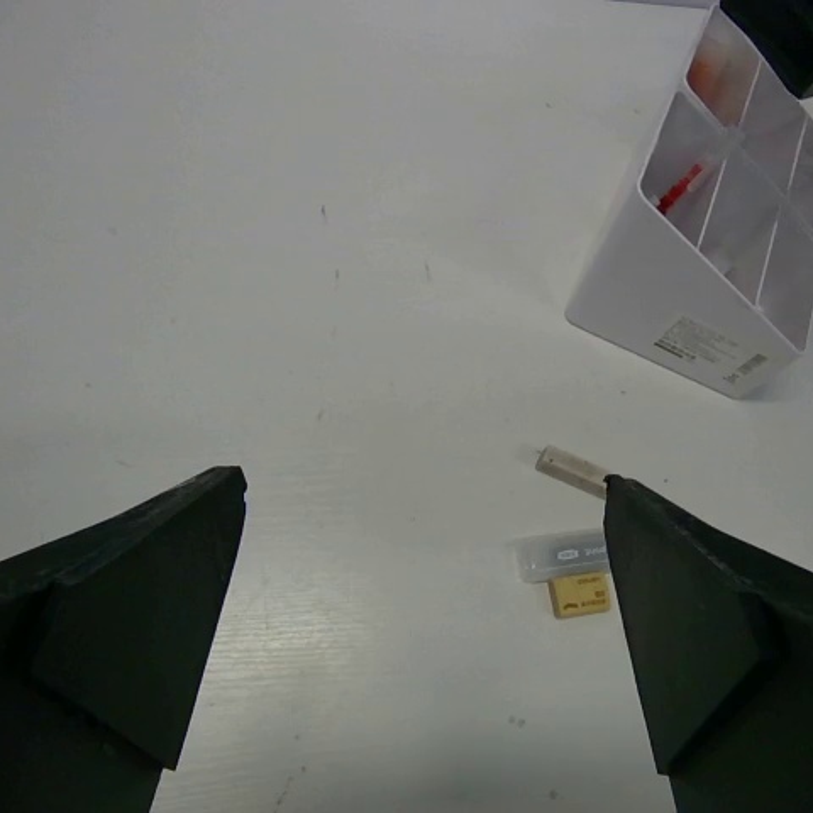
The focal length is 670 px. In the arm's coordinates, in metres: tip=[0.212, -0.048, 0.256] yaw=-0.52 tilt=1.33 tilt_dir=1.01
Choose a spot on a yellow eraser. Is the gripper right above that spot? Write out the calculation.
Yellow eraser: at (580, 593)
Going straight down, the gripper lands at: (361, 631)
Gap right in the image ≈ 0.125 m
Gap up in the image ≈ 0.023 m
Image right, in the arm's axes = (cos(yaw), sin(yaw)) = (cos(-0.52), sin(-0.52)) = (0.868, -0.497)
Image up, in the arm's axes = (-sin(yaw), cos(yaw)) = (0.497, 0.868)
Move = gap right × image right + gap up × image up = 0.125 × (0.868, -0.497) + 0.023 × (0.497, 0.868) = (0.120, -0.042) m
Target = tip + move = (0.212, -0.048) + (0.120, -0.042) = (0.332, -0.090) m
Length of the move = √(0.120² + (-0.042)²) = 0.127 m
Lined up (within 0.02 m)? 0.127 ≥ 0.02, so no
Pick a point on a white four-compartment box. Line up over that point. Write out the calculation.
White four-compartment box: at (705, 287)
Going straight down, the gripper lands at: (361, 631)
Gap right in the image ≈ 0.185 m
Gap up in the image ≈ 0.188 m
Image right, in the arm's axes = (cos(yaw), sin(yaw)) = (cos(-0.52), sin(-0.52)) = (0.868, -0.497)
Image up, in the arm's axes = (-sin(yaw), cos(yaw)) = (0.497, 0.868)
Move = gap right × image right + gap up × image up = 0.185 × (0.868, -0.497) + 0.188 × (0.497, 0.868) = (0.254, 0.071) m
Target = tip + move = (0.212, -0.048) + (0.254, 0.071) = (0.466, 0.023) m
Length of the move = √(0.254² + 0.071²) = 0.264 m
Lined up already (within 0.02 m)? 0.264 ≥ 0.02, so no
